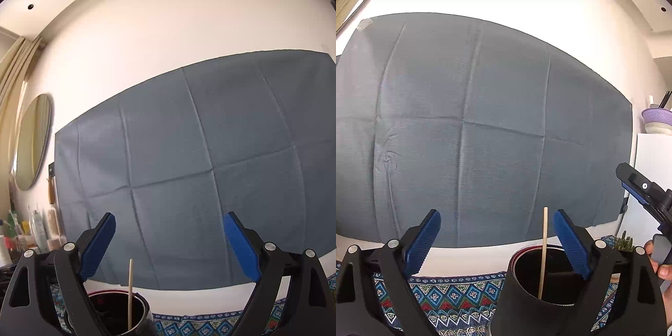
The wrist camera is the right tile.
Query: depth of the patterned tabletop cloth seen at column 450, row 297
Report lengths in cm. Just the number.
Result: 20.5
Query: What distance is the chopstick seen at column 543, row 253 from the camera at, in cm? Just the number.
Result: 17.3
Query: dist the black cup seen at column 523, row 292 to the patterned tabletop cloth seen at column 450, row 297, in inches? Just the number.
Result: 7.9
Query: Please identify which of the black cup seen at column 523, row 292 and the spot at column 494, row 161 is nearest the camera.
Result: black cup seen at column 523, row 292
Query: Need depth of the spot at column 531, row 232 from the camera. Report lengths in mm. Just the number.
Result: 437
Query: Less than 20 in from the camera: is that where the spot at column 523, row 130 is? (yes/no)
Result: yes
